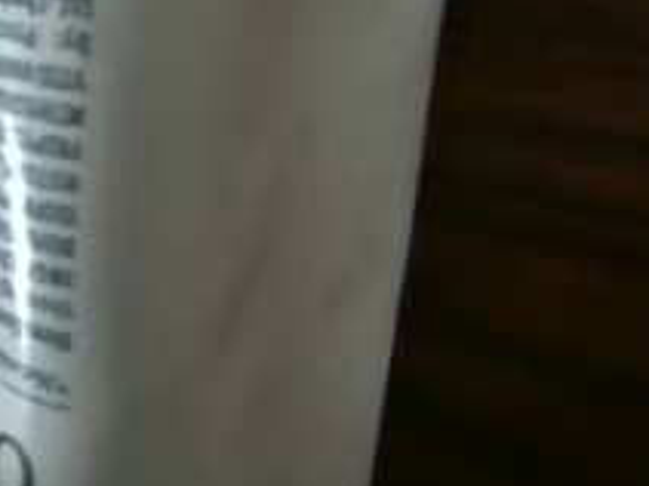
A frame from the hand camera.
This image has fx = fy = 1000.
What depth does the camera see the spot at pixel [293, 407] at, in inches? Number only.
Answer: 2.8
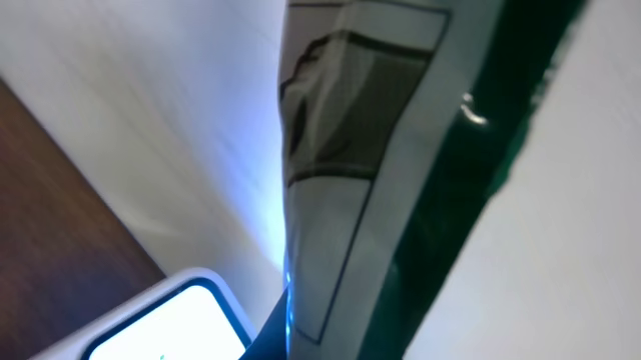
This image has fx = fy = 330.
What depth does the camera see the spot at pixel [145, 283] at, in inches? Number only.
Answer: 11.1
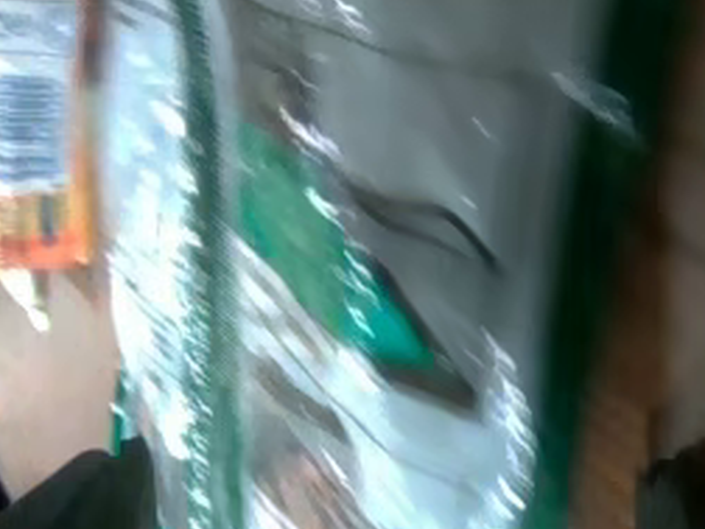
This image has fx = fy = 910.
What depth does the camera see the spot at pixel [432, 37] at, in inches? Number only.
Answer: 3.9
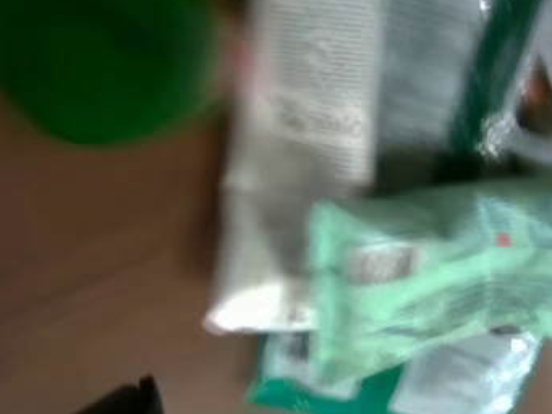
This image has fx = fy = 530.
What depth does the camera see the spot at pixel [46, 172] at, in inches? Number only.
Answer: 10.9
